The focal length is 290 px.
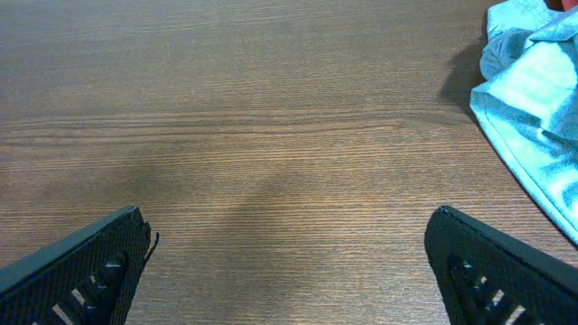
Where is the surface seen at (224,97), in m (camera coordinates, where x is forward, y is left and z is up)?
(0.302, 0.064, 0.066)

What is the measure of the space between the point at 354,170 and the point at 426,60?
0.157 metres

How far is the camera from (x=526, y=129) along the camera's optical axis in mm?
234

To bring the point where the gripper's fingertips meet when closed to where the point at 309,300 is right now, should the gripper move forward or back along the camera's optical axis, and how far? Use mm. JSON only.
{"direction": "forward", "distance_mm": 99}

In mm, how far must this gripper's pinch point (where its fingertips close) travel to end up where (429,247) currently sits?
48

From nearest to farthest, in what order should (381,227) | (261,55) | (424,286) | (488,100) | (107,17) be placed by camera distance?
(424,286)
(381,227)
(488,100)
(261,55)
(107,17)

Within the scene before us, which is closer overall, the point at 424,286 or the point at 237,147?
the point at 424,286

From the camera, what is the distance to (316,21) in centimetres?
35.9

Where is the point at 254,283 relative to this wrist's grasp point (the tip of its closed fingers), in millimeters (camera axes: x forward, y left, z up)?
(107, 22, -50)

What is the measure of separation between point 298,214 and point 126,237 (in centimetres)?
15.2

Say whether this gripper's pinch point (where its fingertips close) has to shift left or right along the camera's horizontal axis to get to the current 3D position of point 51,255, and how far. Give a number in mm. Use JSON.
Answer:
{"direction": "left", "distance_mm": 54}

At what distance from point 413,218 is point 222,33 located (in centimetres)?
30.2

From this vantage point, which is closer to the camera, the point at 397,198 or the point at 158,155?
the point at 397,198

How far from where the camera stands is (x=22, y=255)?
0.744ft

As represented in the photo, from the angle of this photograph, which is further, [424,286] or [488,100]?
[488,100]

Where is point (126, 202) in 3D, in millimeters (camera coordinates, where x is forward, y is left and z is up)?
(244, 134, -35)

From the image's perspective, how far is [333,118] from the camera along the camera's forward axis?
0.274 metres

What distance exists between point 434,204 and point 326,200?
0.082 meters

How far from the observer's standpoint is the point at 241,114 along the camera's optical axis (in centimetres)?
28.6

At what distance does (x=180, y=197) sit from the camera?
9.57 inches

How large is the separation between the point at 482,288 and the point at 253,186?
0.613 ft

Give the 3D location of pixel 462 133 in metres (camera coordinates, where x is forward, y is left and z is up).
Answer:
(0.253, -0.153, 0.024)

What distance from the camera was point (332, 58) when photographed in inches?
12.58

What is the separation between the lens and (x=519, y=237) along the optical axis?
20.2 centimetres

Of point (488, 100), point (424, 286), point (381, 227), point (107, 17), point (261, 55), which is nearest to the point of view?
point (424, 286)

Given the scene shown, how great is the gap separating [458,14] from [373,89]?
0.164 meters

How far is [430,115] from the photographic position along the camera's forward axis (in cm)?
26.7
